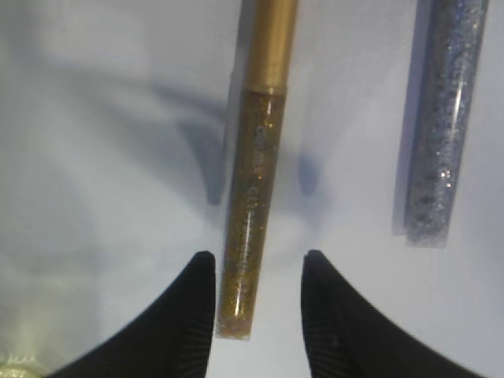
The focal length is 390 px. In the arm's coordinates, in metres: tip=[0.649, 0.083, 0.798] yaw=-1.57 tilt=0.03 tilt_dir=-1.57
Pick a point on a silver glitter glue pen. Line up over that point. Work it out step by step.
Silver glitter glue pen: at (457, 20)
Spot straight below the gripper: (257, 247)
Gap right in the picture ≈ 0.060 m
Gap up in the picture ≈ 0.074 m
Picture right, in the arm's axes = (cos(yaw), sin(yaw)) = (cos(-1.57), sin(-1.57)) = (0.001, -1.000)
Picture up, in the arm's axes = (-sin(yaw), cos(yaw)) = (1.000, 0.001)
Move = gap right × picture right + gap up × picture up = 0.060 × (0.001, -1.000) + 0.074 × (1.000, 0.001) = (0.074, -0.060) m
Goal = tip + move = (0.649, 0.083) + (0.074, -0.060) = (0.723, 0.023) m
Distance to move = √(0.074² + (-0.060)²) = 0.095 m
Lined up to begin with (within 0.02 m)? 0.095 ≥ 0.02, so no
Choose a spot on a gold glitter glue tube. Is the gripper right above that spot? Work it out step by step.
Gold glitter glue tube: at (263, 101)
Spot straight below the gripper: (257, 247)
Gap right in the picture ≈ 0.001 m
Gap up in the picture ≈ 0.051 m
Picture right, in the arm's axes = (cos(yaw), sin(yaw)) = (cos(-1.57), sin(-1.57)) = (0.001, -1.000)
Picture up, in the arm's axes = (-sin(yaw), cos(yaw)) = (1.000, 0.001)
Move = gap right × picture right + gap up × picture up = 0.001 × (0.001, -1.000) + 0.051 × (1.000, 0.001) = (0.051, -0.001) m
Goal = tip + move = (0.649, 0.083) + (0.051, -0.001) = (0.700, 0.082) m
Distance to move = √(0.051² + (-0.001)²) = 0.051 m
Lined up (within 0.02 m)? 0.051 ≥ 0.02, so no
